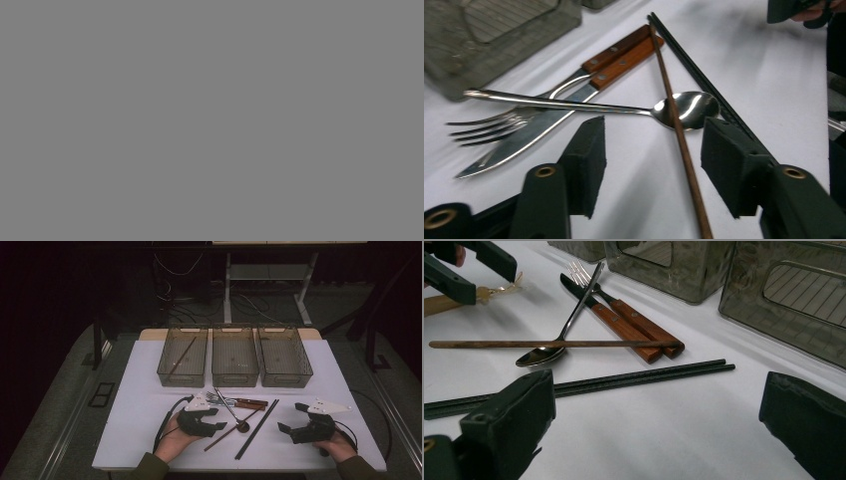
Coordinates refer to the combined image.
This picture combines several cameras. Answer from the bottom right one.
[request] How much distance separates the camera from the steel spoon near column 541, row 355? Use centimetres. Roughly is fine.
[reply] Somewhere near 18 centimetres.
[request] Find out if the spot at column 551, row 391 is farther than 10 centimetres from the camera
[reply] No.
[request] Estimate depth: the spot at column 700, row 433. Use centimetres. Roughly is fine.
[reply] Looks like 14 centimetres.
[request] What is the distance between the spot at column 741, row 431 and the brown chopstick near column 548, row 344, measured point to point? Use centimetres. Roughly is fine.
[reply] roughly 17 centimetres
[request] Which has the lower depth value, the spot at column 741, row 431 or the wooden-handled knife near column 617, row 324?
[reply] The nearer one is the spot at column 741, row 431.
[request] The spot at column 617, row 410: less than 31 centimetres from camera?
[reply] Yes.
